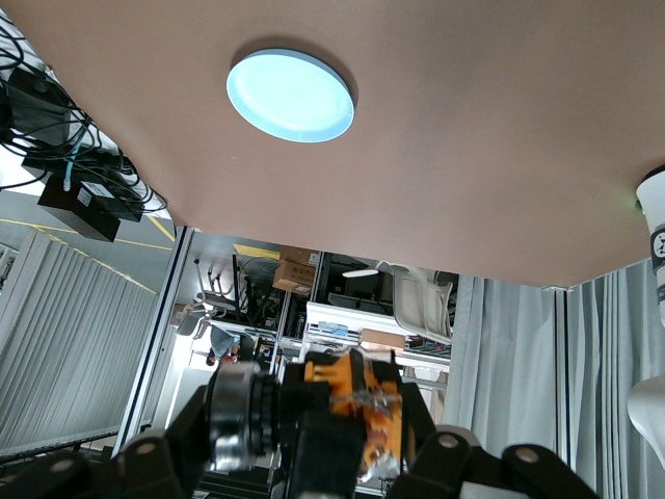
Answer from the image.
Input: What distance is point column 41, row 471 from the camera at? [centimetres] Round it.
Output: 10 cm or so.
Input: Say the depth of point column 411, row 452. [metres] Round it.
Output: That's 0.12 m.
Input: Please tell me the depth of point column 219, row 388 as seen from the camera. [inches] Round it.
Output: Somewhere near 5 in.
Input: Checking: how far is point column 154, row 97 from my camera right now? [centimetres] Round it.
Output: It's roughly 65 cm from the lens.
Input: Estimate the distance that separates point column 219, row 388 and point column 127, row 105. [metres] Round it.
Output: ~0.70 m
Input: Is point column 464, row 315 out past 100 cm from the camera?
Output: Yes
